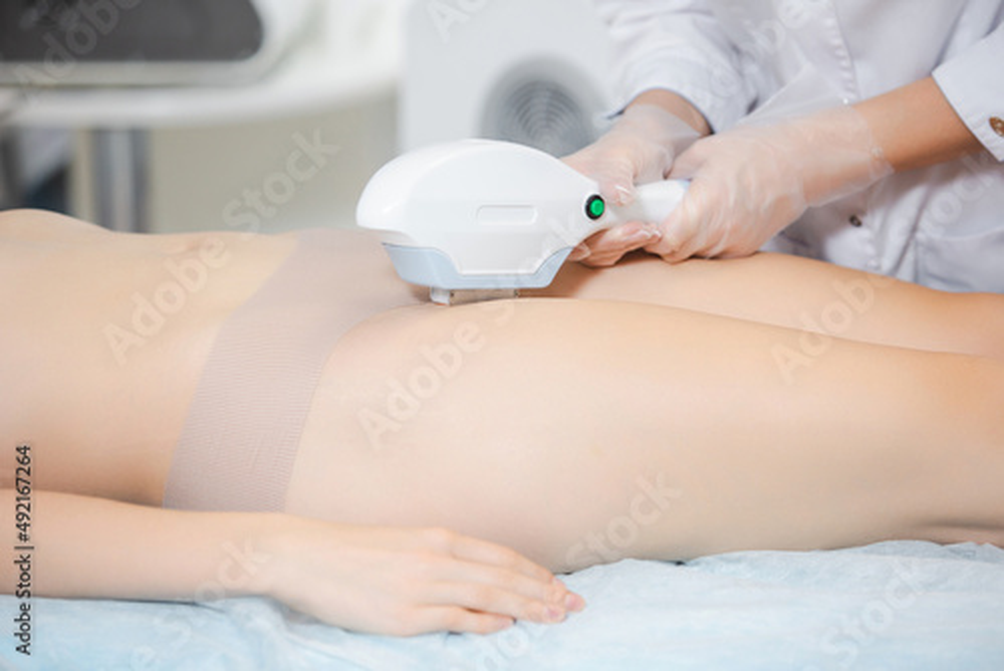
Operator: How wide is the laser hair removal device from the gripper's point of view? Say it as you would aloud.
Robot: ten centimetres
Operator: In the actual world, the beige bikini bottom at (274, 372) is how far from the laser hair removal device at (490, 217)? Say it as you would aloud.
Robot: seventeen centimetres
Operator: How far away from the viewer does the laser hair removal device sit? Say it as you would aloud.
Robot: ninety-eight centimetres
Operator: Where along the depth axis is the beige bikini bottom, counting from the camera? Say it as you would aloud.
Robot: ninety-seven centimetres
